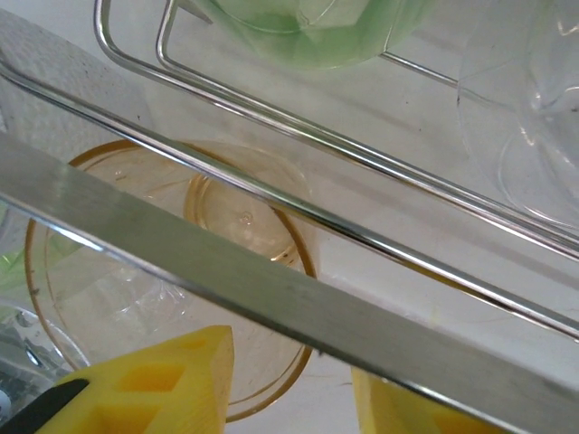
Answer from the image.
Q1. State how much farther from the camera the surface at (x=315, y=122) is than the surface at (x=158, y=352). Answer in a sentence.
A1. The gap is 66 mm.

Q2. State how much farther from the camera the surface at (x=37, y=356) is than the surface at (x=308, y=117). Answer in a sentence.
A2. The gap is 62 mm.

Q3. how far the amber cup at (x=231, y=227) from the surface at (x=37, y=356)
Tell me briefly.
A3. Roughly 148 mm.

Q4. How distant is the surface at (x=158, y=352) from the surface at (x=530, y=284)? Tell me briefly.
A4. Estimated: 144 mm.

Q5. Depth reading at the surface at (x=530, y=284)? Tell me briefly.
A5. Close to 144 mm.

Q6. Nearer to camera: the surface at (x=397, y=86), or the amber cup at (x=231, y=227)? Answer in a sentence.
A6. The nearer one is the surface at (x=397, y=86).

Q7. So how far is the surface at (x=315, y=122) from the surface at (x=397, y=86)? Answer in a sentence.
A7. That's roughly 33 mm.

